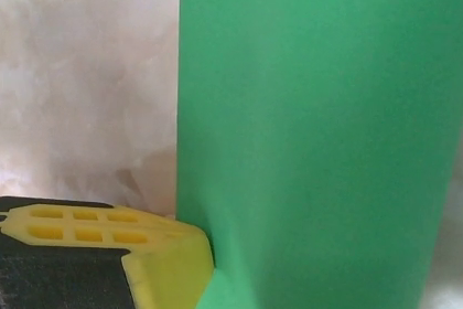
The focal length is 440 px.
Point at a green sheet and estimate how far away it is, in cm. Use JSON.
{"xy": [331, 42], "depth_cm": 9.9}
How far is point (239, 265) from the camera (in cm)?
13.3
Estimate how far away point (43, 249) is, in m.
0.104
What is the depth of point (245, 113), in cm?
11.9
